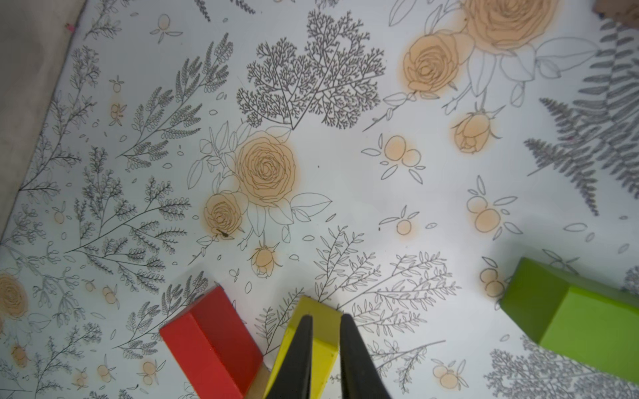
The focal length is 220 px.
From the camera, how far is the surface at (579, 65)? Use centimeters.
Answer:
10.5 centimeters
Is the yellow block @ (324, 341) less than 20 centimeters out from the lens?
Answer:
yes
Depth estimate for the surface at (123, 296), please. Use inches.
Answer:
6.8 inches
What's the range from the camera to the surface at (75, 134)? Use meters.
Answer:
0.159 meters
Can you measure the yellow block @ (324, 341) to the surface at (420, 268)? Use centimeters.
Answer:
6.6 centimeters
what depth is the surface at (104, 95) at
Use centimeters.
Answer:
15.1 centimeters
